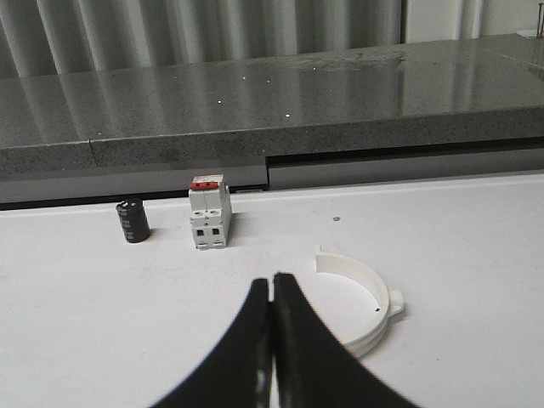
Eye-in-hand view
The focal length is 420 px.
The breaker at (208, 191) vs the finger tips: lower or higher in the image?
Higher.

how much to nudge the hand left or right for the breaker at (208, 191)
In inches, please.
Left by 2.9 inches.

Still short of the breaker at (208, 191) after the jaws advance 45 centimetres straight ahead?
No.

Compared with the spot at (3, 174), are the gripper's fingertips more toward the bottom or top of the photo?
Bottom.

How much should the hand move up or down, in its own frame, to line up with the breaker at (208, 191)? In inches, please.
Down by 3.5 inches.

